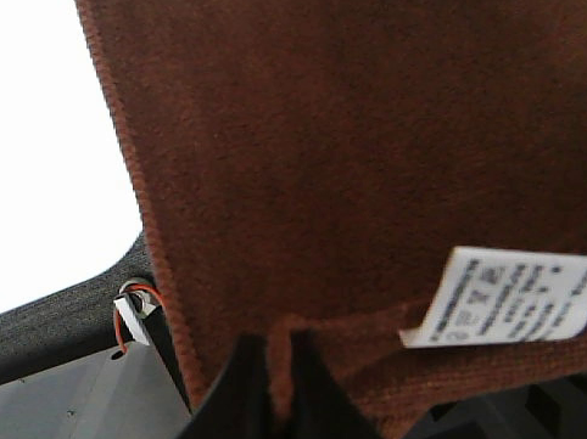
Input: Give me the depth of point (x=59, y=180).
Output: 10.0 inches
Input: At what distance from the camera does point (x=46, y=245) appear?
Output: 10.4 inches
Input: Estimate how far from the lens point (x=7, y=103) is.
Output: 9.6 inches
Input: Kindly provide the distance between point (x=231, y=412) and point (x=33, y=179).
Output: 7.9 inches
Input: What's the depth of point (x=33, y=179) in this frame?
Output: 10.0 inches
